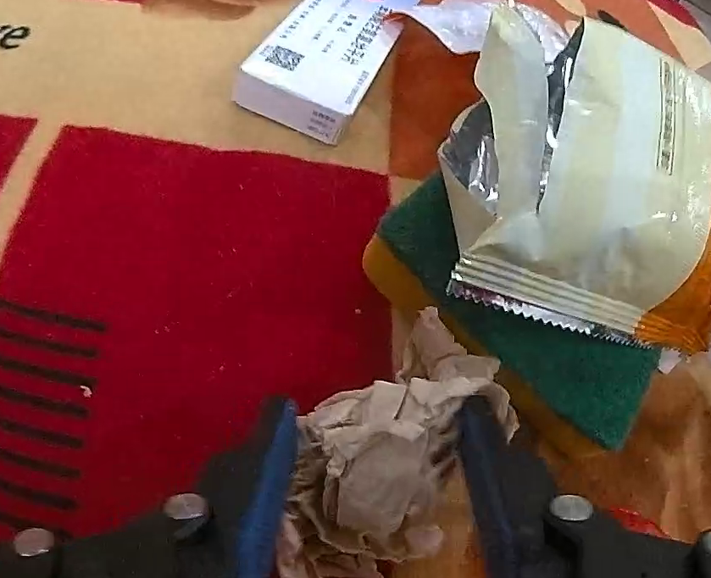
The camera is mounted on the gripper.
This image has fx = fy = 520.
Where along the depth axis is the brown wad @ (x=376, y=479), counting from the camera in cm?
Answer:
10.6
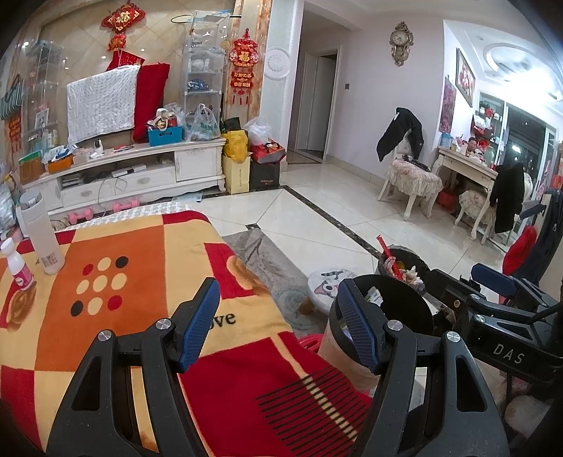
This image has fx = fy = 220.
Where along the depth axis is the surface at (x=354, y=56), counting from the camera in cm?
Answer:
232.9
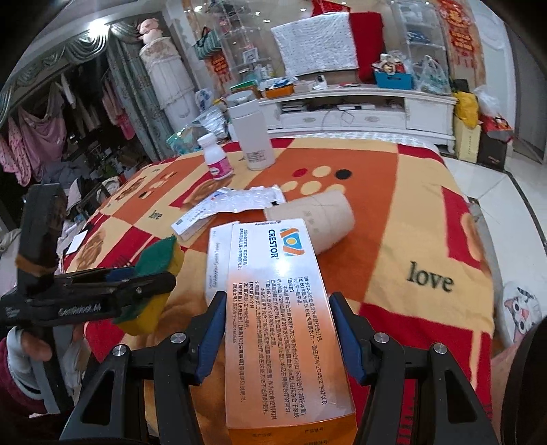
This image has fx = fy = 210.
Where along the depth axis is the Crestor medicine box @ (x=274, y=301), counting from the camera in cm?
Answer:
11.2
